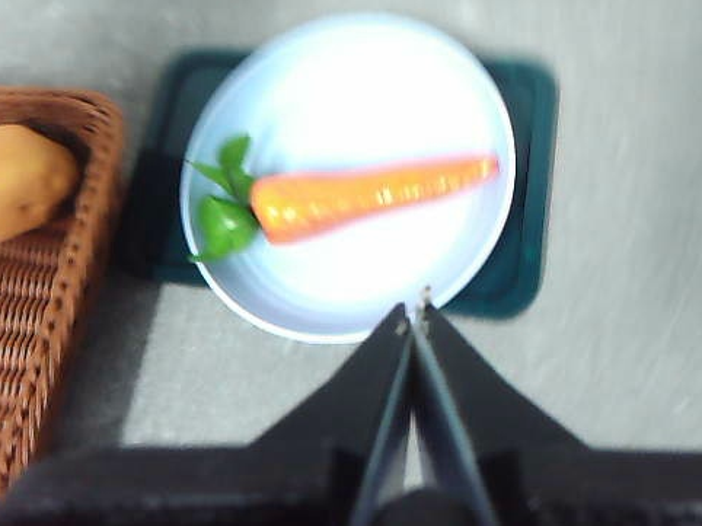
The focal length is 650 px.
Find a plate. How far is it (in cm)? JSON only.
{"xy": [361, 89], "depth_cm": 40.2}
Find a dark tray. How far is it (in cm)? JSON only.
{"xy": [150, 249], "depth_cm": 40.7}
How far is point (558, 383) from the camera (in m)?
0.339
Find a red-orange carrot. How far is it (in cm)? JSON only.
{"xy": [296, 206], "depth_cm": 34.7}
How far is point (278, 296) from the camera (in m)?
0.368
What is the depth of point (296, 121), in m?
0.405
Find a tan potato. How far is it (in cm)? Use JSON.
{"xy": [5, 177], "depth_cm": 36.3}
